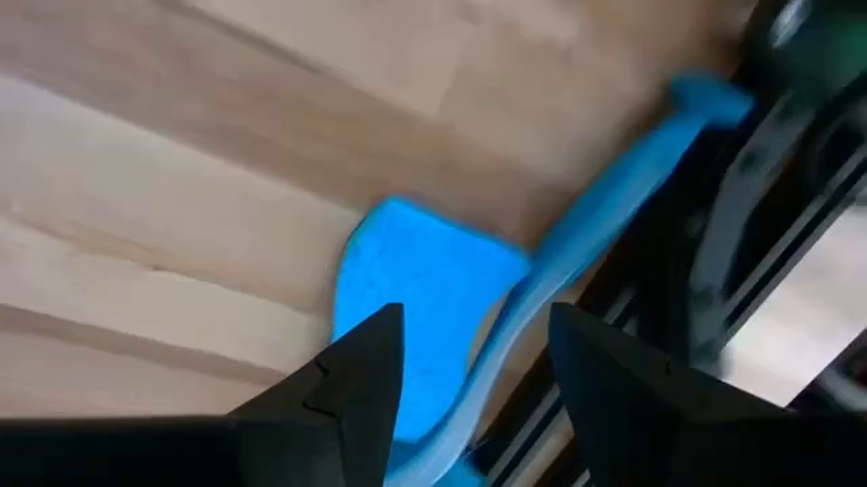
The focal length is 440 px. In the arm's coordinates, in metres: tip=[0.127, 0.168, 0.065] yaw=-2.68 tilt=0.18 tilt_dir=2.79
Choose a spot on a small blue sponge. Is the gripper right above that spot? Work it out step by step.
Small blue sponge: pixel (423, 263)
Spot straight below the gripper: (440, 187)
Error right in the image: about -0.009 m
Error up in the image: about -0.023 m
Image right, in the arm's axes = (cos(yaw), sin(yaw)) = (cos(-2.68), sin(-2.68)) = (-0.895, -0.445)
Image up, in the arm's axes = (-sin(yaw), cos(yaw)) = (0.445, -0.895)
Move = error right * image right + error up * image up = -0.009 * (-0.895, -0.445) + (-0.023) * (0.445, -0.895) = (-0.002, 0.025) m
Goal = tip + move = (0.127, 0.168) + (-0.002, 0.025) = (0.125, 0.193) m
Distance to move = sqrt((-0.002)^2 + 0.025^2) = 0.025 m
Lined up (within 0.02 m)? 0.025 >= 0.02, so no
